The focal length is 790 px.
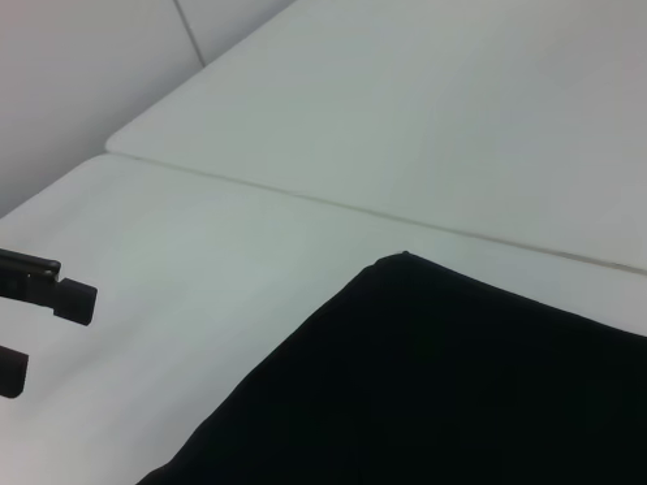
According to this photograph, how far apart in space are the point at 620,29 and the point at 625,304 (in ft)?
1.085

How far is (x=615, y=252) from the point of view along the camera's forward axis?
0.460m

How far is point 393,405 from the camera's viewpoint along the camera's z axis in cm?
41.7

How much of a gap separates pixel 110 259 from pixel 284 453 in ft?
0.983

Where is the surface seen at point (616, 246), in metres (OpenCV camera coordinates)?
(0.169, 0.002, 0.465)

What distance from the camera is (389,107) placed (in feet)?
2.283

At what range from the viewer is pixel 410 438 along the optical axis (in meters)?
0.396

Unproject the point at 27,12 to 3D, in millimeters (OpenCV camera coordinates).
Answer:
(-300, -234, 804)

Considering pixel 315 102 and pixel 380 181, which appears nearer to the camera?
pixel 380 181

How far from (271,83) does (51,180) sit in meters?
0.267

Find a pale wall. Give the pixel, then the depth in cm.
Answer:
(3, 61), 80.0 cm

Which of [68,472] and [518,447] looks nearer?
[518,447]

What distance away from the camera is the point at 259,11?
38.96 inches

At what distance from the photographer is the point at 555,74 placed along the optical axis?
0.644 meters

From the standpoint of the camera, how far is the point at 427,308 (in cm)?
46.7

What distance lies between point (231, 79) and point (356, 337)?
0.490 m

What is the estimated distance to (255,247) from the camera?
58.9cm

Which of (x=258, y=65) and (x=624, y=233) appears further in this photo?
(x=258, y=65)
